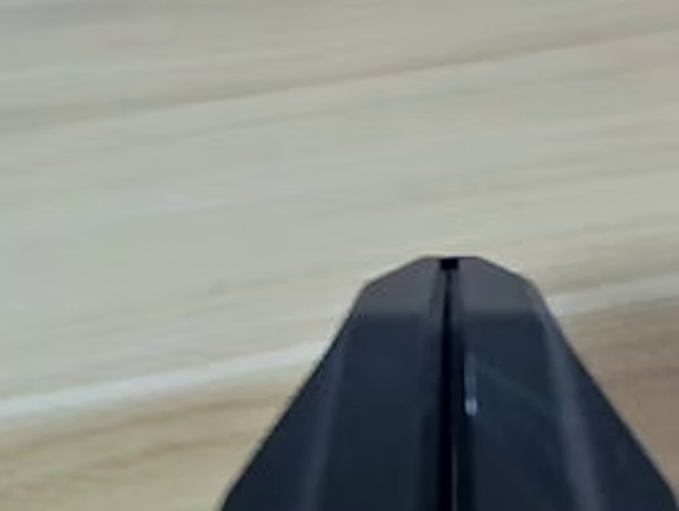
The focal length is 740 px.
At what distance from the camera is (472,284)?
3.25 inches

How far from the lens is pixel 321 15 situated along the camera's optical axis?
0.544 feet

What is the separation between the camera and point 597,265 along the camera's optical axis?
124 mm

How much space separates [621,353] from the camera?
0.378 ft

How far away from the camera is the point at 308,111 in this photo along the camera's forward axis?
0.15 meters

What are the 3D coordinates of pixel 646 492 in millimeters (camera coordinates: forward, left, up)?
(60, -25, -19)

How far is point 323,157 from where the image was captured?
14.4 cm

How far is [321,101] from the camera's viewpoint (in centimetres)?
15.2

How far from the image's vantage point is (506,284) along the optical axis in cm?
8.4

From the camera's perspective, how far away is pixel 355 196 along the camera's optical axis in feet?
0.45

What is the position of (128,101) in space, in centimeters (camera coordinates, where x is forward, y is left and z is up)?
(15.7, 4.4, 3.2)
